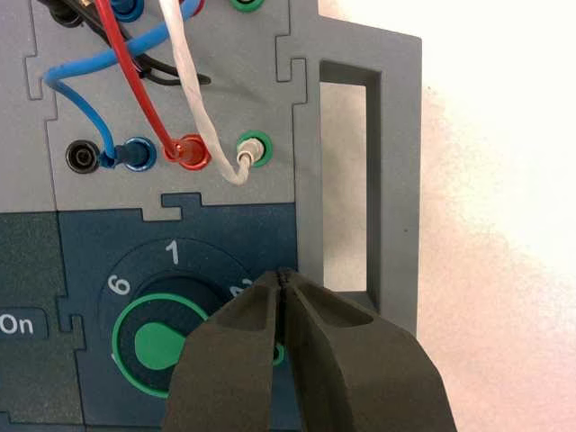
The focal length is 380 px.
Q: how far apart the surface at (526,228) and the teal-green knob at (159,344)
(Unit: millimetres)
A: 219 millimeters
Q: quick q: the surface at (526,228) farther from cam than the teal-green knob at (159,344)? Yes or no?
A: yes
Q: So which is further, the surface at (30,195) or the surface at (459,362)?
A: the surface at (459,362)
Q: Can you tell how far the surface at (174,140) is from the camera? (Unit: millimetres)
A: 143 millimeters
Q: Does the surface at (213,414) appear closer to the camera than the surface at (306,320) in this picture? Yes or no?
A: yes
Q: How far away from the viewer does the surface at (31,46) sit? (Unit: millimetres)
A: 140 millimeters
